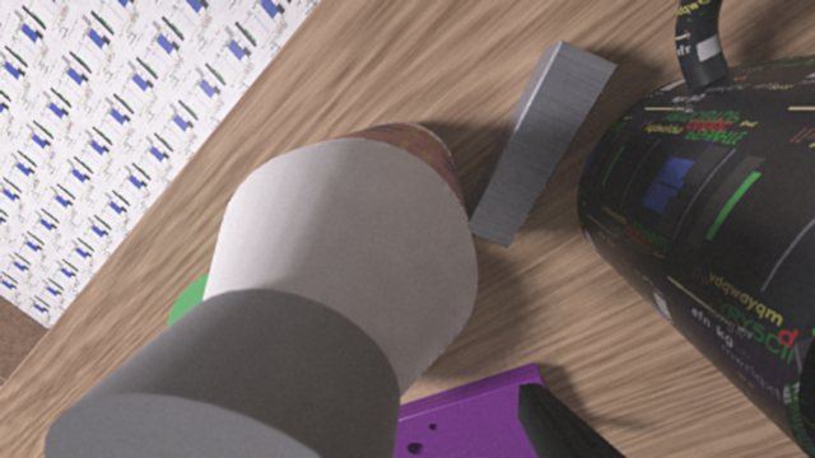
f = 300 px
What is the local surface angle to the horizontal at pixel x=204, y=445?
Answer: Around 0°.
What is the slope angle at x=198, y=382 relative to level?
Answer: Around 90°.
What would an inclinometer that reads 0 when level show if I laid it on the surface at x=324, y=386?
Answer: Around 90°.
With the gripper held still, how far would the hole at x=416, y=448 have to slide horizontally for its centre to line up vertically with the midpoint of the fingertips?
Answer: Around 0.13 meters.
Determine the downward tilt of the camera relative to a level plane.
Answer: Around 67°.
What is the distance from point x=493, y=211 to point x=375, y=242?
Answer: Around 0.09 meters.
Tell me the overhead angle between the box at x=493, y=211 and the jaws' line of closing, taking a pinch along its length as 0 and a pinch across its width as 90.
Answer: Around 69°.
